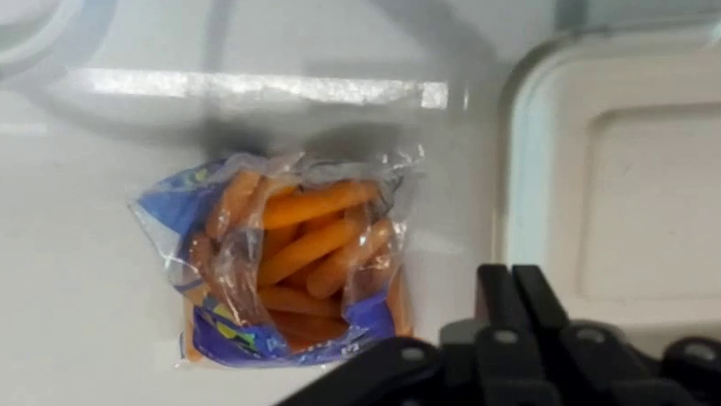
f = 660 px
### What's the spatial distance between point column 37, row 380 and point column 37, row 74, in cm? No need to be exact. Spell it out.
fifteen centimetres

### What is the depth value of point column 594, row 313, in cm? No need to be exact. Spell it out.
twenty-five centimetres

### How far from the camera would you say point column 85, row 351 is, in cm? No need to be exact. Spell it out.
twenty-eight centimetres

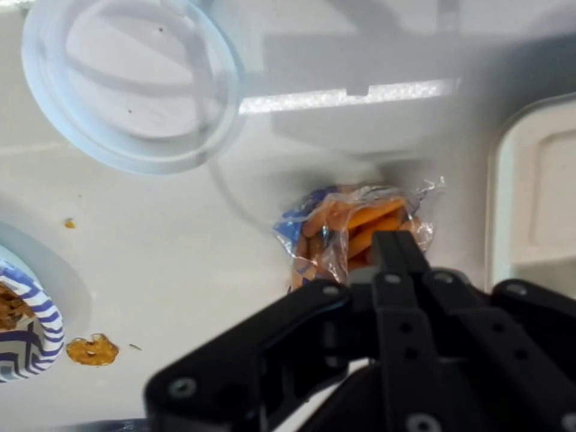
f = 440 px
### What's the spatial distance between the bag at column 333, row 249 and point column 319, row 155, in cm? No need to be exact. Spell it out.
five centimetres

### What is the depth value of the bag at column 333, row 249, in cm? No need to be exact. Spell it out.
twenty-three centimetres

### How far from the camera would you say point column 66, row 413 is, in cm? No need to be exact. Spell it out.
forty-three centimetres

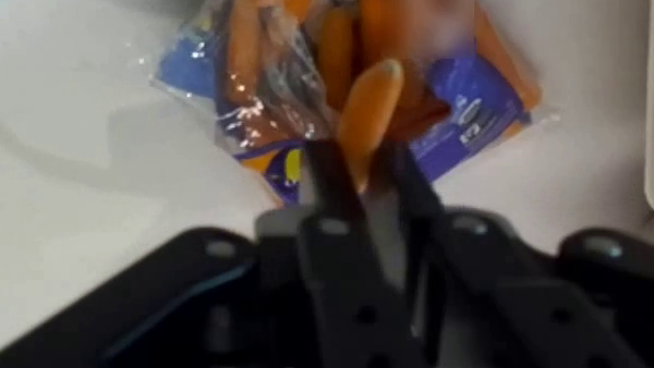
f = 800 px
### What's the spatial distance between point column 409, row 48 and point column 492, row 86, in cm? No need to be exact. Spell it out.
three centimetres

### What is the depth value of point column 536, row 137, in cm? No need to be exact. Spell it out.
twenty-eight centimetres

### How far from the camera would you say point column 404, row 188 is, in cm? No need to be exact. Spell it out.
fifteen centimetres

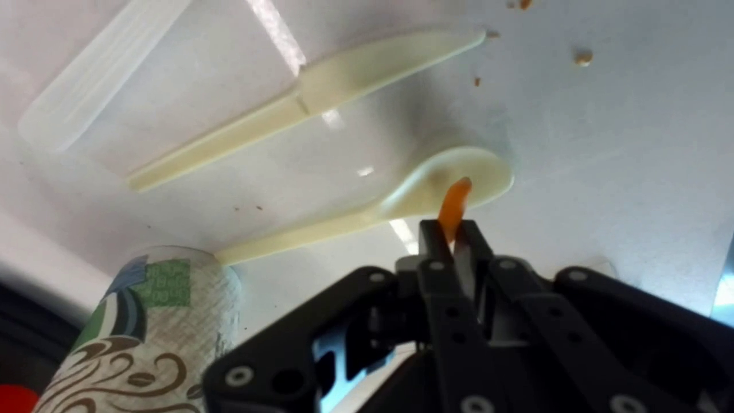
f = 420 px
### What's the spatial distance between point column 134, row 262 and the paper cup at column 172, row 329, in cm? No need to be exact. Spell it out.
five centimetres

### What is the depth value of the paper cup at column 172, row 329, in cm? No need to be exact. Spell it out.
seventeen centimetres

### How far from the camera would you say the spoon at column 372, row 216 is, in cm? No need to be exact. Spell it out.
twenty centimetres

